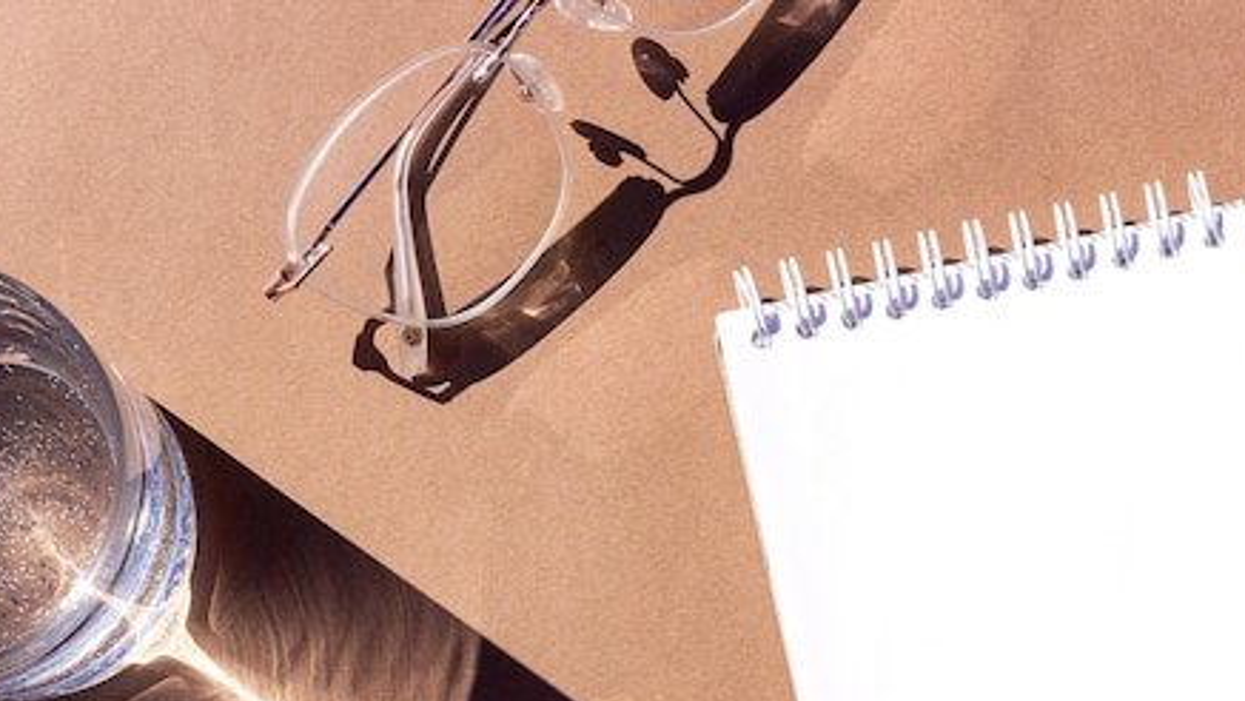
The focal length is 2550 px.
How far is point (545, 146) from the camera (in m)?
0.482
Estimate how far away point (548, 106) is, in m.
0.478
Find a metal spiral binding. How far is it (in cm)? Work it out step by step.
Pixel: (978, 263)
Endpoints: (750, 314), (1217, 212)
Apparent span = sqrt((1217 - 750)^2 + (314 - 212)^2) = 478 px
True span: about 8.7 cm
Distance from the camera = focal length * true span / apparent span = 2550 * 8.7 / 478 = 46.4 cm
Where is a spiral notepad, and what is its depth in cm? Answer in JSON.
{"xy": [1069, 639], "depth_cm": 46.3}
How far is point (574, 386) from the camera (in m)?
0.478
